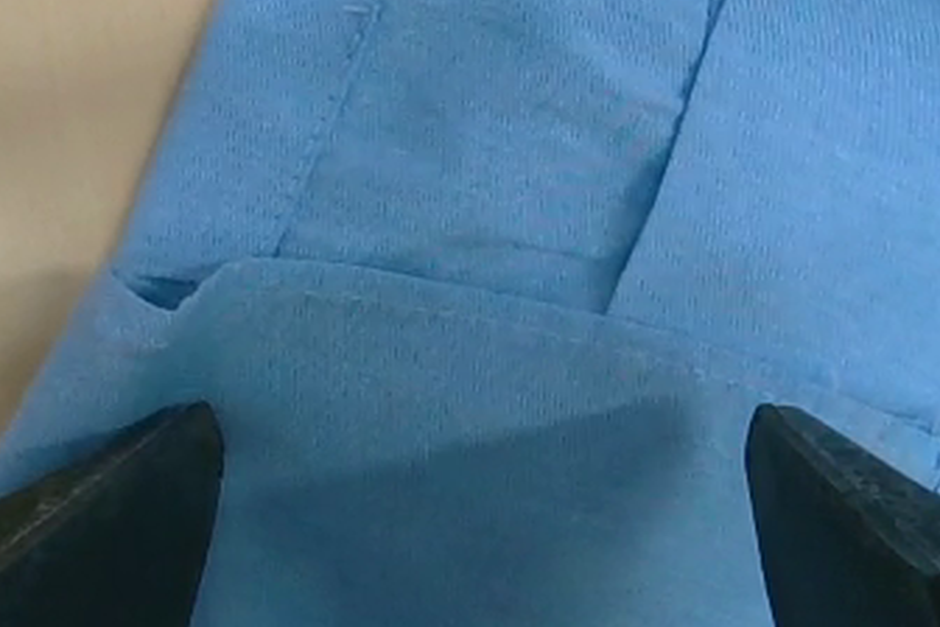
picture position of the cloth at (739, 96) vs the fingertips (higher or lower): Higher.
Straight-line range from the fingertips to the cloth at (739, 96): 62 mm.
